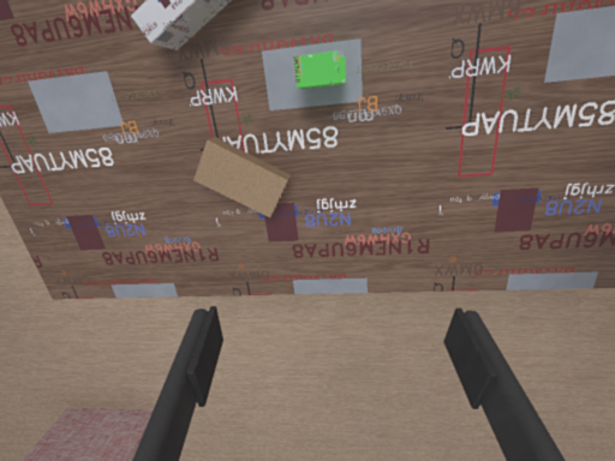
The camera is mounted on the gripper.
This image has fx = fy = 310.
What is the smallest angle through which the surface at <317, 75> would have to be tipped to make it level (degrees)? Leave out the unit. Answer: 0
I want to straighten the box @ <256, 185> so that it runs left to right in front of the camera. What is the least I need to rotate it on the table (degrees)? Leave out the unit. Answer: 26
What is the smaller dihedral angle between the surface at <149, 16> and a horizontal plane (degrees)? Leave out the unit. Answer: 0
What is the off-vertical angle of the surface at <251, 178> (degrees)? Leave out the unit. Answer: 90
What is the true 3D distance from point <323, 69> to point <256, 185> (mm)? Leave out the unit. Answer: 143
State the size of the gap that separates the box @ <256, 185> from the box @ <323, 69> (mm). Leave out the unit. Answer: 92
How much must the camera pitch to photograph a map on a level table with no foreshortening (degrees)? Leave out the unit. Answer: 25
